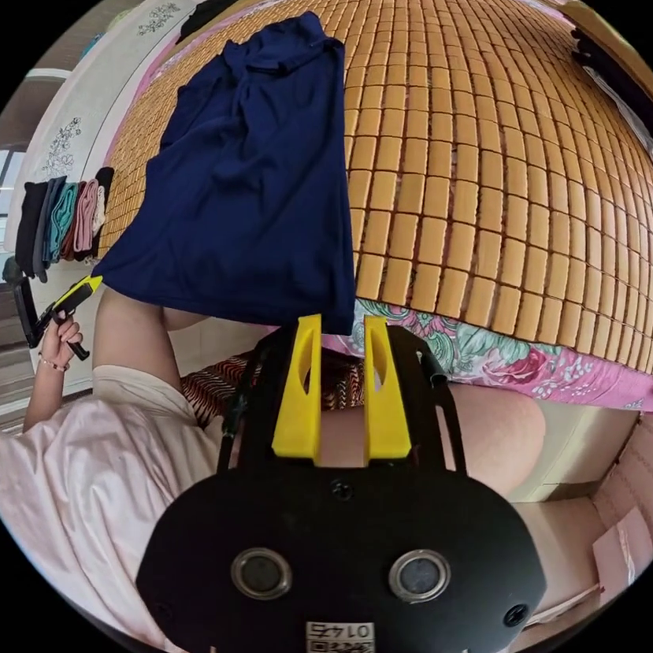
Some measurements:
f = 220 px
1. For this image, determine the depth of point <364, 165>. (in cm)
13.8 cm
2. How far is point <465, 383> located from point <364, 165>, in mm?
195 mm
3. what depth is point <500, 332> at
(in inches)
4.7 in
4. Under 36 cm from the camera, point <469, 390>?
yes
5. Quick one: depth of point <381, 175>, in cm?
13.5 cm
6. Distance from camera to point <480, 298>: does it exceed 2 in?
yes
